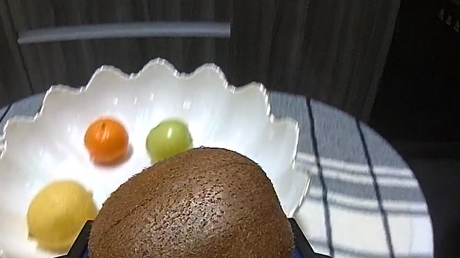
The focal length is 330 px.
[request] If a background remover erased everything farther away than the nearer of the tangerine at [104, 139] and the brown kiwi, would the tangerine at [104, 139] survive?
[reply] no
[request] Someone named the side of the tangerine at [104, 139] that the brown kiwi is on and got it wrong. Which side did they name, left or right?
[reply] left
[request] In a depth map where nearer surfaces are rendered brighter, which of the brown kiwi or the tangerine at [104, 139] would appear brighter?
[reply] the brown kiwi
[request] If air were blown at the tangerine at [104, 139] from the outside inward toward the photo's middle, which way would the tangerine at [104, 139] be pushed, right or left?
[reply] right
